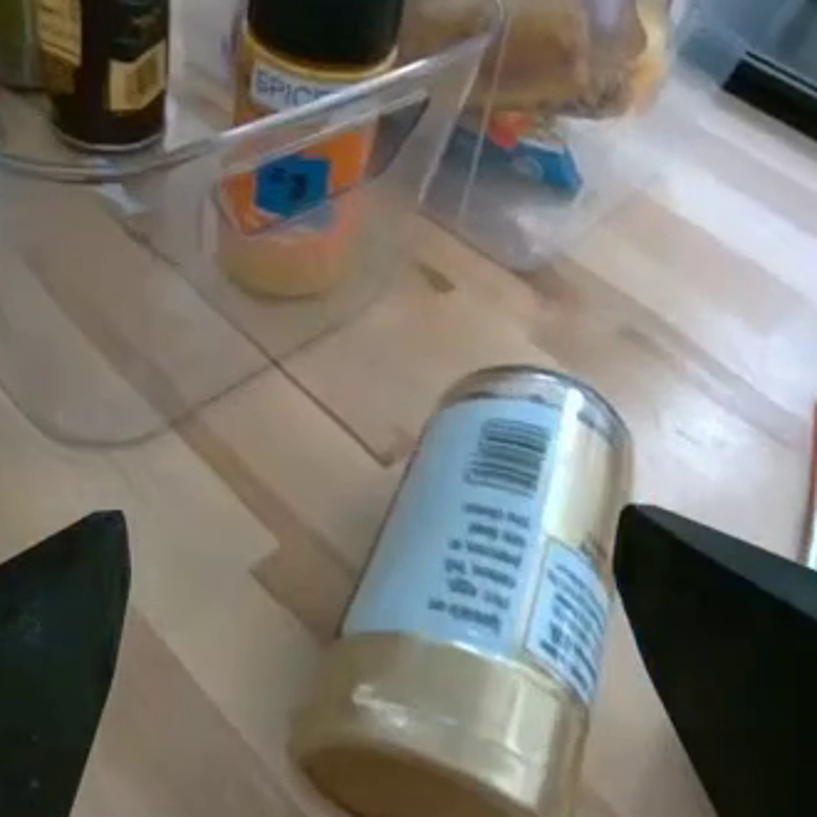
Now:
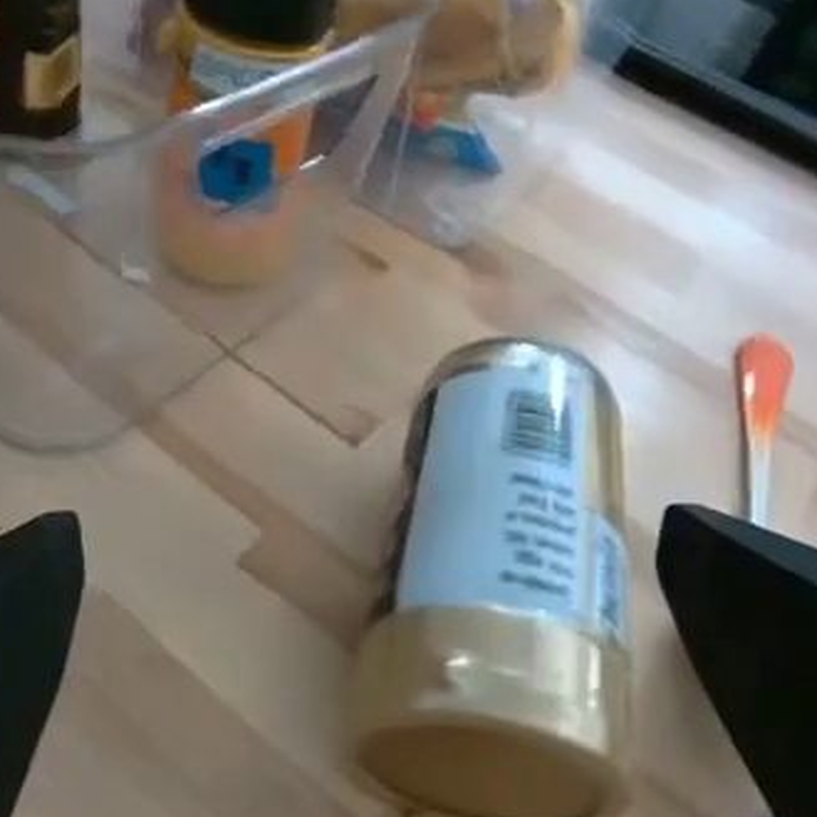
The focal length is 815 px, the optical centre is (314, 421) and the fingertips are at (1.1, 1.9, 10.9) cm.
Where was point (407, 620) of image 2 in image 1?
[348, 642]
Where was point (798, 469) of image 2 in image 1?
out of view
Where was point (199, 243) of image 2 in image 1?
[252, 254]
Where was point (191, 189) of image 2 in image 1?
[247, 201]
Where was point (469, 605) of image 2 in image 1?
[396, 631]
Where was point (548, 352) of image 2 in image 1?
[564, 384]
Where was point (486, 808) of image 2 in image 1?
out of view
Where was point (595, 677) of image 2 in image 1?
[518, 712]
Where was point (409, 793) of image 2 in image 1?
out of view
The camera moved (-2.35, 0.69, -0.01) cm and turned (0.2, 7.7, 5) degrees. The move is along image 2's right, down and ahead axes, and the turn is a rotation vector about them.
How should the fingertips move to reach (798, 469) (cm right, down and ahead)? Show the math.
Match in image 1: out of view, so can't triangulate
Depth ≈ 29.4 cm
Right of the camera ≈ 17.7 cm
Down from the camera ≈ 1.8 cm
From the fingertips = (right, down, depth) - fingertips = (17.7, 1.8, 29.4) - (1.1, 1.9, 10.9) = (16.6, -0.1, 18.5) cm
Is that point where the fingertips would close? no
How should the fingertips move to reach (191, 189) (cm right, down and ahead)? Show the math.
Match in image 1: (247, 201)
Lens distortion: small
With the camera's turn undone = (247, 201) rotated by (-0.2, -7.7, -5) degrees = (116, 211)
Disparity in x = 116 - 191 = -75 px
Pixels from centre = 116 - 314 = -198 px
Depth = (focal length × move right - pixels from centre × move ahead) / disparity = (815 × (-2.35) - (-198) × (-0.01)) / (-75) = (-1915.25 - 1.98) / (-75) = -1917.23 / (-75) = 25.6 cm
Right of the camera = (x - centre x) × depth / focal length = (191 - 314) × 25.6 / 815 = -3.9 cm
Down from the camera = (y - centre y) × depth / focal length = (189 - 421) × 25.6 / 815 = -7.3 cm
From the fingertips = (right, down, depth) - fingertips = (-3.9, -7.3, 25.6) - (1.1, 1.9, 10.9) = (-5.0, -9.2, 14.7) cm
Is that point where the fingertips would close? no
